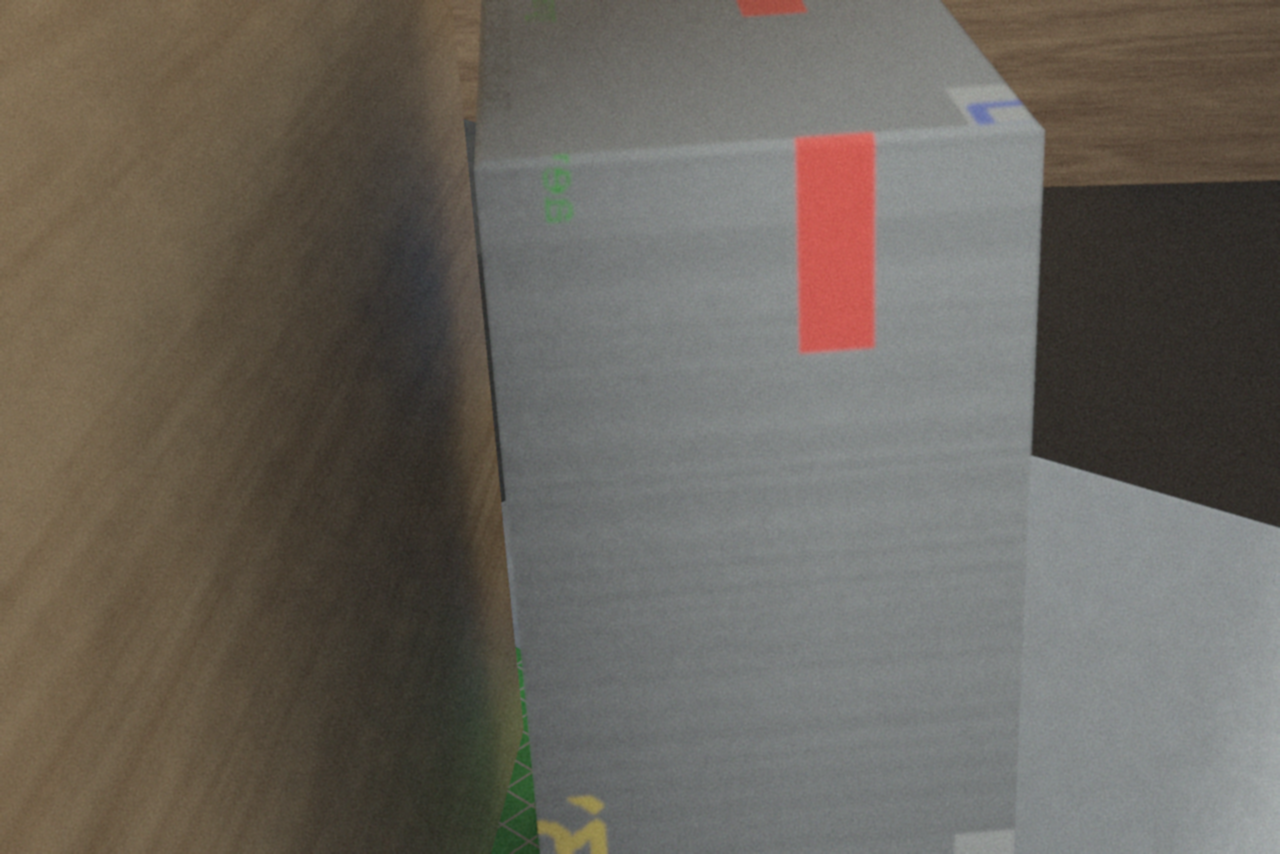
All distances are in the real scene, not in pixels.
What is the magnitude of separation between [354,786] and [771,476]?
12.1 cm

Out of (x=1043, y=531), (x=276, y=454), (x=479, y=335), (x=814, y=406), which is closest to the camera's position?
(x=814, y=406)

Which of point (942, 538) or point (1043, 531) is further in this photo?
point (1043, 531)

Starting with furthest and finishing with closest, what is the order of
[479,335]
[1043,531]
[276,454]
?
1. [1043,531]
2. [479,335]
3. [276,454]

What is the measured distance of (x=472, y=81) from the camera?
338.9cm

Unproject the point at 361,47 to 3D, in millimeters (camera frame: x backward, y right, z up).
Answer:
(-312, -45, 61)

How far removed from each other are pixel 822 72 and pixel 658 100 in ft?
0.065

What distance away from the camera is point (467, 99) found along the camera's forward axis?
3404 millimetres

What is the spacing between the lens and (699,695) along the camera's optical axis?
0.747ft

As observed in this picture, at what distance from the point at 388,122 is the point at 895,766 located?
0.152m

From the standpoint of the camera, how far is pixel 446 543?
375 millimetres

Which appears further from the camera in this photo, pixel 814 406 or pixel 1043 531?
pixel 1043 531

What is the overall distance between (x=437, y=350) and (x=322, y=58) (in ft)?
0.289

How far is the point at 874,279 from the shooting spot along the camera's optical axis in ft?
0.673

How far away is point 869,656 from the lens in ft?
0.744

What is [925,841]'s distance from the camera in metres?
0.240

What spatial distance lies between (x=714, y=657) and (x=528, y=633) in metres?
0.022

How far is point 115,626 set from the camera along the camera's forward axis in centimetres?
20.9

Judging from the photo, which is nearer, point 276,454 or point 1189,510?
point 276,454

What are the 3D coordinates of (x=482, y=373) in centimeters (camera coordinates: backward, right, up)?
(-41.0, -3.3, 1.1)

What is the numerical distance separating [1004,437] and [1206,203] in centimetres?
323.4

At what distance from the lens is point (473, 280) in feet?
1.315

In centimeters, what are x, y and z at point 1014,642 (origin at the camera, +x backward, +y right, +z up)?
(-22.7, 4.4, -2.5)
